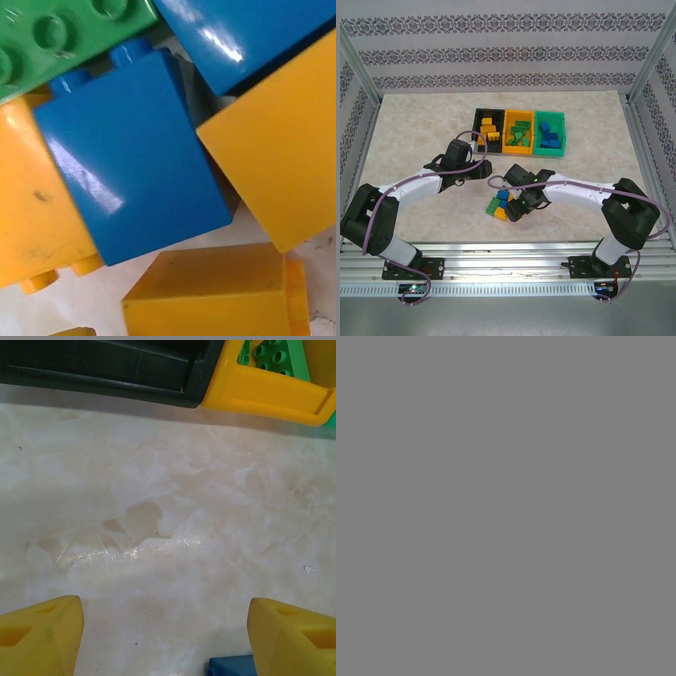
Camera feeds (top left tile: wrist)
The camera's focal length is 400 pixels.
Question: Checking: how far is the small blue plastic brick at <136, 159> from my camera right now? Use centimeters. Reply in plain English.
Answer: Looking through the camera, the small blue plastic brick at <136, 159> is about 8.4 cm away.

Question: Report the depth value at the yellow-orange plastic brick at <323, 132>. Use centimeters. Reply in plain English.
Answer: The yellow-orange plastic brick at <323, 132> has a depth from the camera of 7.4 cm.

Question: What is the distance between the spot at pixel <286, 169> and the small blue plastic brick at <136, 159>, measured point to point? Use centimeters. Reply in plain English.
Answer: The actual distance between the spot at pixel <286, 169> and the small blue plastic brick at <136, 159> is close to 3.1 cm.

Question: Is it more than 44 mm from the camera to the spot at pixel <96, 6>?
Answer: yes

